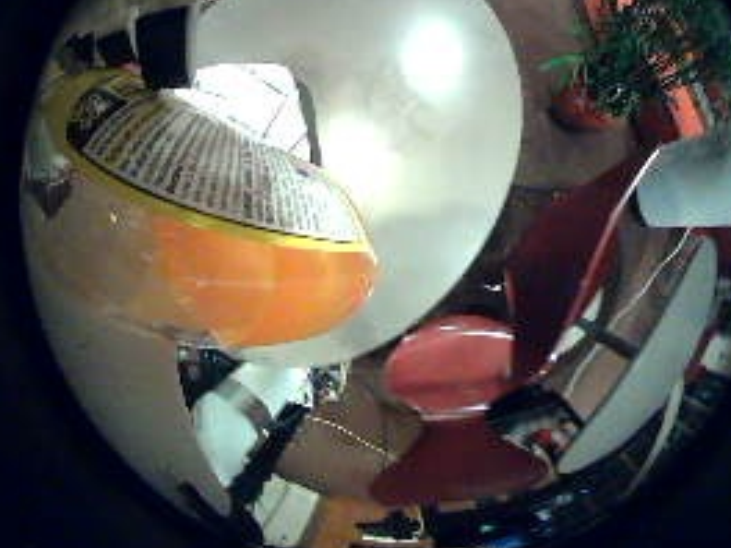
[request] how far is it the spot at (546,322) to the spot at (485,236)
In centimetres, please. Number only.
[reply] 20.7
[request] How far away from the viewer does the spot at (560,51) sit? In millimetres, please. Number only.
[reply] 418
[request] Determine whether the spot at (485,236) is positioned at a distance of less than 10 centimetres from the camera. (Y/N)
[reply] N
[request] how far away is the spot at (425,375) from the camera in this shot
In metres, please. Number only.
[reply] 0.748
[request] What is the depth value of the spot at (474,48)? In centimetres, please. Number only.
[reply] 13.9
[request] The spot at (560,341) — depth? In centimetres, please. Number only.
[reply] 22.6
